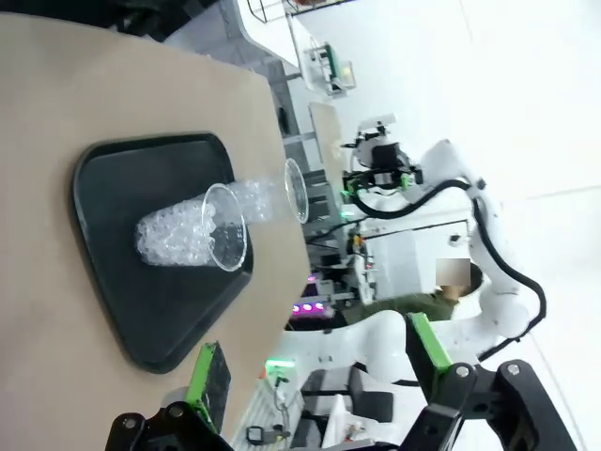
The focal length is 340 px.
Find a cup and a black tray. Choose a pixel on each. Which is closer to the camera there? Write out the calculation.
Cup: pixel (199, 230), depth: about 31.7 cm
Black tray: pixel (161, 307), depth: about 37.9 cm
Comparison: 31.7 < 37.9
Closer: cup
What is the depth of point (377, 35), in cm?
298.2
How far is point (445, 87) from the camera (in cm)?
299.5
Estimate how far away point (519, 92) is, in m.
2.80
